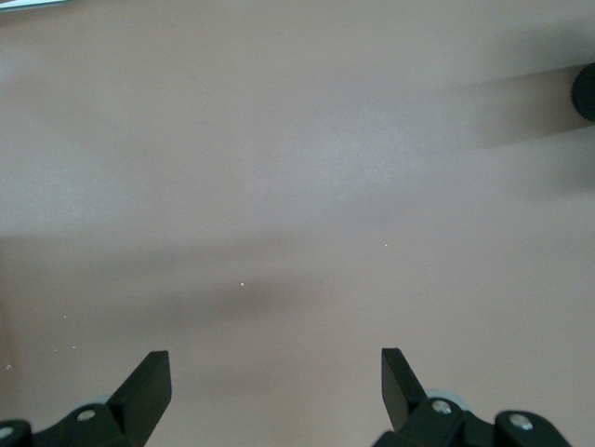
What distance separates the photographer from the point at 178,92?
0.57 meters

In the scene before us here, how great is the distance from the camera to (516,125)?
1.871 feet

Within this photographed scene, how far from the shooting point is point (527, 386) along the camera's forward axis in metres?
0.61

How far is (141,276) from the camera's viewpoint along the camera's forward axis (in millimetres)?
604

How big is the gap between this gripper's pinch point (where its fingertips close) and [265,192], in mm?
441

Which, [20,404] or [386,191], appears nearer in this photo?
[386,191]

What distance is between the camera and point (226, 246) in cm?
59.7

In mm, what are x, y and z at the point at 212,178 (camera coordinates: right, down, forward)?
(-143, -76, 587)

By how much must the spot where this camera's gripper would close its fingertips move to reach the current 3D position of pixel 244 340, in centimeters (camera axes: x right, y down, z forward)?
(-8.3, 13.6, 44.7)

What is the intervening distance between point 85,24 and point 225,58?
23.0cm

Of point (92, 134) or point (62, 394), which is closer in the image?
point (92, 134)

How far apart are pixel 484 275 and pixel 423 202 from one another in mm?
160

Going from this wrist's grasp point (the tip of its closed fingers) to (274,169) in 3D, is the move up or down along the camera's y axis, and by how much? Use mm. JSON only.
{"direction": "up", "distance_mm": 150}

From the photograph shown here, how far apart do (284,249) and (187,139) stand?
0.24 metres

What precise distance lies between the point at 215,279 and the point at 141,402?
1.603 ft

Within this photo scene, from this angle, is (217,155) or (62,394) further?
(62,394)

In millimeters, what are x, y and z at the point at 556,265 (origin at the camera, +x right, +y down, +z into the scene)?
(425, 68, 590)

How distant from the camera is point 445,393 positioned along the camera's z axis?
2.008 feet

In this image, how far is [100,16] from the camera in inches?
22.27

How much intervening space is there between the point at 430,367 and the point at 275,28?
0.61 meters

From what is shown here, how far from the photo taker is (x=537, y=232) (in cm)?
58.5

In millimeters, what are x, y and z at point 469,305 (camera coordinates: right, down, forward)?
(283, 135, 599)

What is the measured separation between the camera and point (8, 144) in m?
0.59

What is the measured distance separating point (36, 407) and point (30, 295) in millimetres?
201

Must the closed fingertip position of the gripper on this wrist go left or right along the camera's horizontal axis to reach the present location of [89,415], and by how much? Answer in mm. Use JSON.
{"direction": "left", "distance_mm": 50}
